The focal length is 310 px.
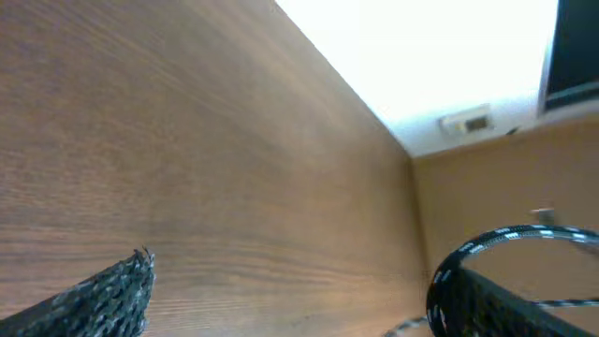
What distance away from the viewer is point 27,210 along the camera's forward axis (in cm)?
17.2

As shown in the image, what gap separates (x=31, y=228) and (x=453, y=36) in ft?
2.113

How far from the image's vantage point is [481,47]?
58.1 centimetres

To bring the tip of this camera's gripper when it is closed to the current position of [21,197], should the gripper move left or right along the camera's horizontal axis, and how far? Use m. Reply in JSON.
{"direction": "left", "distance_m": 0.157}

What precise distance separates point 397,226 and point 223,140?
566 millimetres

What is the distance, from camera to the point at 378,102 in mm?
753

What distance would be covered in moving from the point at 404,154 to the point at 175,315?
2.884 feet

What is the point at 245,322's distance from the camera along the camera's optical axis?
0.943 ft

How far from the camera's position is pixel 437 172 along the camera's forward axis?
3.351 ft

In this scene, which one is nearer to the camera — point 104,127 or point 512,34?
point 104,127

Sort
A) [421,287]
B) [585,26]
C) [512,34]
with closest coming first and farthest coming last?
[512,34] → [585,26] → [421,287]

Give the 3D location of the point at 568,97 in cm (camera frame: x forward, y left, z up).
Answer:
(83.6, -74.6, 19.8)

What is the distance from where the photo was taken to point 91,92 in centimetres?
21.4

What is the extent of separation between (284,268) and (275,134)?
0.166 m

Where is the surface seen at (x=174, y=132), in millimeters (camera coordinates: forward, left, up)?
(267, 110, 32)

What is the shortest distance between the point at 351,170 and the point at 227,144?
12.50 inches

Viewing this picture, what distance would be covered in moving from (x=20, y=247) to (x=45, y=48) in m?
0.126

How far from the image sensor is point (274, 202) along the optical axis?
14.32 inches

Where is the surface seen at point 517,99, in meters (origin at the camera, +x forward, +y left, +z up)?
(0.749, -0.541, 0.173)

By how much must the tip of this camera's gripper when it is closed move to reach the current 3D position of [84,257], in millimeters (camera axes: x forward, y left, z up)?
(95, 135, -22)

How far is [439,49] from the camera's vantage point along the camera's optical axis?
1.919ft

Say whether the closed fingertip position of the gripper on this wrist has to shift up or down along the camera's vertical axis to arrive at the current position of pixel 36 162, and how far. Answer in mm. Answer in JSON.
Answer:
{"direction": "up", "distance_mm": 38}

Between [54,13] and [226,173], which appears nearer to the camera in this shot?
[54,13]

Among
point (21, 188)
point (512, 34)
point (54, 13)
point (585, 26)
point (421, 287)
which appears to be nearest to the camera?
point (21, 188)

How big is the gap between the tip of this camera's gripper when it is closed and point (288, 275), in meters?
0.277

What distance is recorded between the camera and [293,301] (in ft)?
1.158

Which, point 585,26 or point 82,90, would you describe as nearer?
point 82,90
